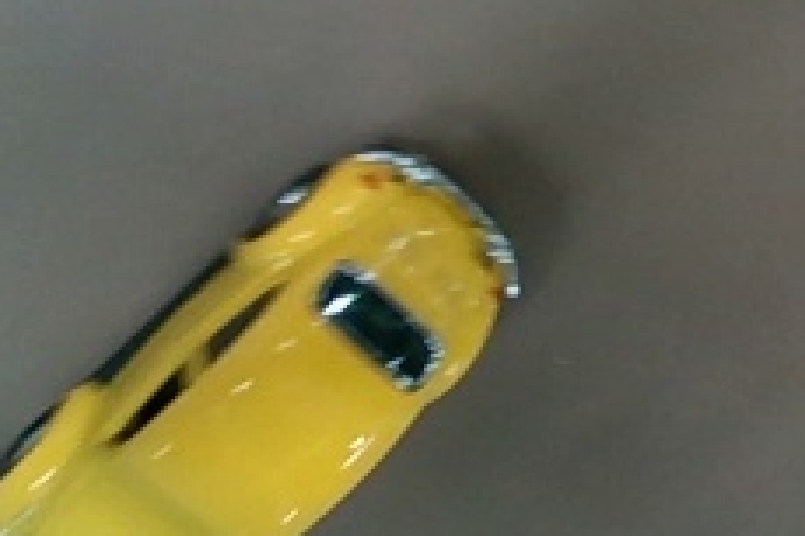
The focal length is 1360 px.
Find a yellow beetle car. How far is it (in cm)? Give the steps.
Location: (243, 415)
Opposite edges: (168, 308), (342, 495)
Apparent size = sqrt((342 - 168)**2 + (495 - 308)**2) = 255 px
Real size ~ 4.7 cm
Distance from the camera = focal length * real size / apparent size = 1360 * 4.7 / 255 = 25.1 cm
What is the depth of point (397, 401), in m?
0.241
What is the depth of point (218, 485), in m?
0.239
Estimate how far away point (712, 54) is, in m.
0.264
